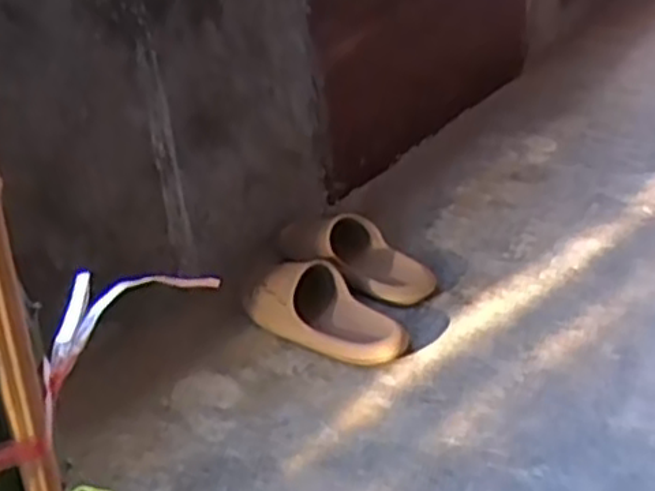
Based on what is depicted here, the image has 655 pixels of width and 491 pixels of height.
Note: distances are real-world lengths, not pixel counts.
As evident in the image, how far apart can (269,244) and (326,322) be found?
20.9 centimetres

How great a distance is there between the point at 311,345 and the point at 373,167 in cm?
47.1

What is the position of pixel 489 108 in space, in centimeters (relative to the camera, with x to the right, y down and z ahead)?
(33.6, -28.5, 169.3)

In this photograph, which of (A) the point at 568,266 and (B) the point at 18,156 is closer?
(B) the point at 18,156

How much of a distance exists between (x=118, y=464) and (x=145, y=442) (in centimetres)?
4.4

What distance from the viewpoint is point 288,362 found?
1.072 metres

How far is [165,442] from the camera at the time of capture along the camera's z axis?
0.967 metres

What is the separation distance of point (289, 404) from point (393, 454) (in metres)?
0.153

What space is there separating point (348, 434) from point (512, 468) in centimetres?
19.2

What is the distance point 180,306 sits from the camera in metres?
1.113

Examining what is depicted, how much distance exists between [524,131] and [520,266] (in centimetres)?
47.0

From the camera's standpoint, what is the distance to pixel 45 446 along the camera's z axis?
1.019 ft

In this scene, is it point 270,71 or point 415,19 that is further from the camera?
point 415,19

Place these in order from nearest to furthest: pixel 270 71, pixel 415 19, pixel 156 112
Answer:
pixel 156 112
pixel 270 71
pixel 415 19

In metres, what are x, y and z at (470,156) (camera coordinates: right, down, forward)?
(0.265, -0.166, 1.514)

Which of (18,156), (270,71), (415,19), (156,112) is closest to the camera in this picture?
(18,156)

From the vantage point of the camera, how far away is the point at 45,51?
0.895 metres

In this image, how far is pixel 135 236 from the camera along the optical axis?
3.567ft

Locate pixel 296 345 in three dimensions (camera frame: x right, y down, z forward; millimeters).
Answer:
(-41, 134, 1092)

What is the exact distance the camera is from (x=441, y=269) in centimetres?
121.4

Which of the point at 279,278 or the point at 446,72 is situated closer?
the point at 279,278

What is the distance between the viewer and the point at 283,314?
3.584 feet

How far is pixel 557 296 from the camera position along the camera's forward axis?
3.744 feet
